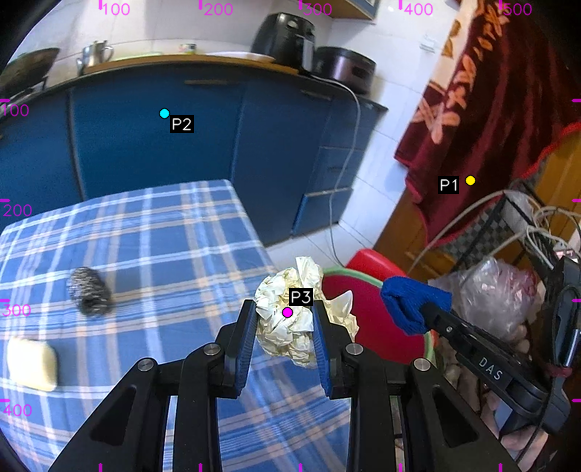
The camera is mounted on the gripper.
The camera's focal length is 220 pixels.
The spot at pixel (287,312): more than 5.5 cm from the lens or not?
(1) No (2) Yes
(2)

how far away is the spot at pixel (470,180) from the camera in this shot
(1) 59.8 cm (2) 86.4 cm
(1)

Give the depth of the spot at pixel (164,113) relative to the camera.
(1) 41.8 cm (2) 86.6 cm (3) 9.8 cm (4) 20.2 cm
(1)

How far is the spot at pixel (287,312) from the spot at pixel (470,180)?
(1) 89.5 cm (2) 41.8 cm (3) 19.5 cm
(1)

